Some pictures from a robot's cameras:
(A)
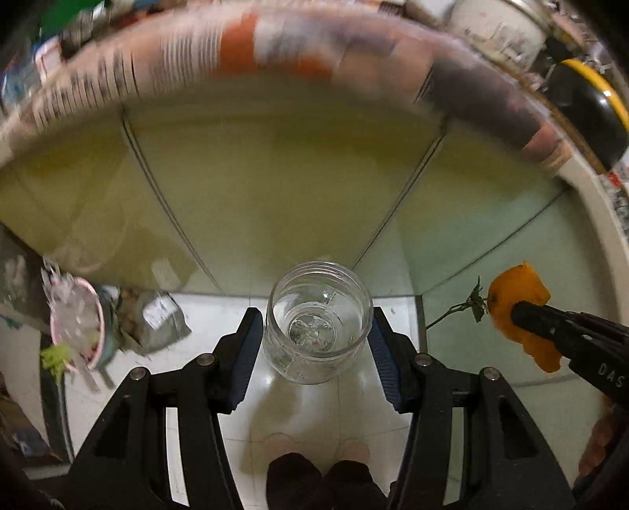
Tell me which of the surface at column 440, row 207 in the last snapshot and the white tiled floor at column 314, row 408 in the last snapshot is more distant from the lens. The white tiled floor at column 314, row 408 in the last snapshot.
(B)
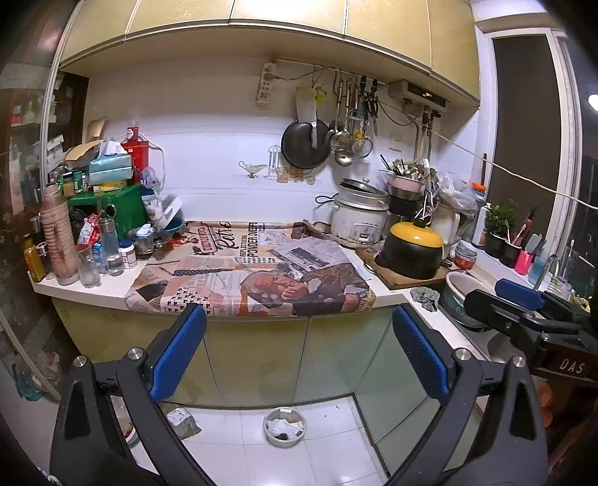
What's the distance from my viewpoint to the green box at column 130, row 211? 69.8 centimetres.
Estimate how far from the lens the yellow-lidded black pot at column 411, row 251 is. 73.4 centimetres.
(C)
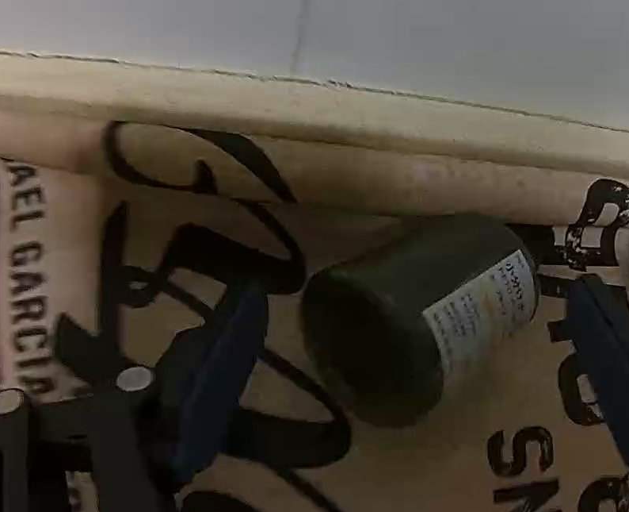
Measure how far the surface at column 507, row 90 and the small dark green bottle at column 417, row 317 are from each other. 7.0 centimetres.
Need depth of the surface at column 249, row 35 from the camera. 10.6 centimetres.
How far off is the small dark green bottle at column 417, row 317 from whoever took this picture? 9.1 centimetres.
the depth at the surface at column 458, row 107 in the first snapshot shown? 15.4 centimetres.
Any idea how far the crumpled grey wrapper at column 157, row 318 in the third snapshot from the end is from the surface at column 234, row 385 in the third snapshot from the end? 74.5 centimetres.
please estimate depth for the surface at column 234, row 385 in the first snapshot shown 7.1 centimetres.
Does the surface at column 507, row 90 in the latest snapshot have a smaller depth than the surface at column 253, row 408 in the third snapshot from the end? Yes.
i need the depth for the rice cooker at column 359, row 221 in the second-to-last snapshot 92.1 centimetres.
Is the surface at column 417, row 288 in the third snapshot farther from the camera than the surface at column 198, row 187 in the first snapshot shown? No.
